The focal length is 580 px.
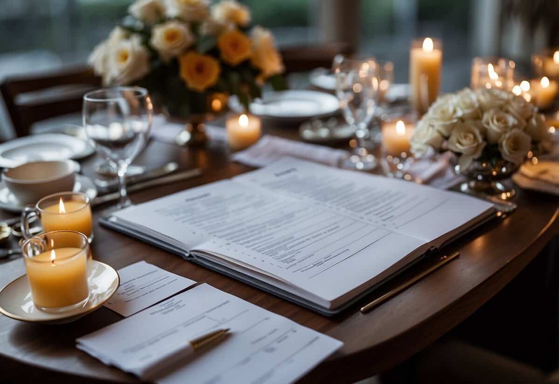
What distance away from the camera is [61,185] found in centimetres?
103

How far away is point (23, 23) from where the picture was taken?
3.09m

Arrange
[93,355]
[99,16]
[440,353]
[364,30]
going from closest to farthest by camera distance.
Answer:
[93,355] < [440,353] < [99,16] < [364,30]

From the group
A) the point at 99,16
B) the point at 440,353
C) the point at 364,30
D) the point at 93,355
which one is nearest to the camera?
the point at 93,355

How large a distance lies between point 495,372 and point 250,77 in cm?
95

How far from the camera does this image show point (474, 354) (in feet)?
4.99

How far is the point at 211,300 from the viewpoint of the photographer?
73 centimetres

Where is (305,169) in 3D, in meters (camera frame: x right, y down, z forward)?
(0.05, -0.05, 1.20)

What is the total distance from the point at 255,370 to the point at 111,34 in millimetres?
1028

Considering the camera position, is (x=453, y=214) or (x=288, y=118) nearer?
(x=453, y=214)

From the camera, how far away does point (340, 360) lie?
617mm

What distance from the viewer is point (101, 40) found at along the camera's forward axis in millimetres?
3328

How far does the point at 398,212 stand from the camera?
3.14 ft

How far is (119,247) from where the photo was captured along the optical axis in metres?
0.90

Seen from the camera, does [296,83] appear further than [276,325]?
Yes

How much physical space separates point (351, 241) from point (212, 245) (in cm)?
20

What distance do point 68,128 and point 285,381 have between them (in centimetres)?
120

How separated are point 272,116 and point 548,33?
3527 millimetres

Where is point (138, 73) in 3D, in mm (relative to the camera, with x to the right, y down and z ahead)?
(-319, -267, 1310)

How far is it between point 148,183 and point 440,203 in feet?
1.86

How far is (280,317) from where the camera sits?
2.26 feet

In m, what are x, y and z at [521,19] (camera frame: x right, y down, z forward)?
(1.90, -1.35, 4.54)
